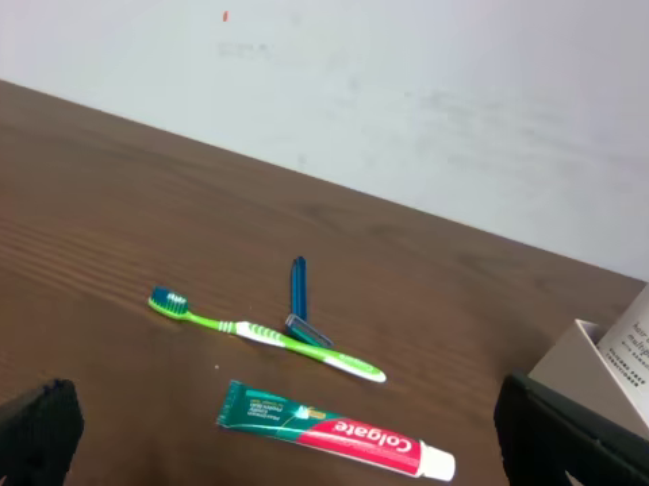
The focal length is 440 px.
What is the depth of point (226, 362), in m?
0.307
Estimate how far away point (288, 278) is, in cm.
40.8
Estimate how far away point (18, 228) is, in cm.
37.2
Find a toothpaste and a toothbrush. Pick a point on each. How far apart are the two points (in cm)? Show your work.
Toothpaste: pixel (257, 412), depth: about 26.8 cm
Toothbrush: pixel (168, 303), depth: about 32.9 cm
Offset in the image plane: about 9.1 cm
Depth offset = 32.9 - 26.8 = 6.1 cm
Total distance = sqrt(offset in the image plane^2 + depth offset^2) = sqrt(9.1^2 + 6.1^2) = 11.0 cm
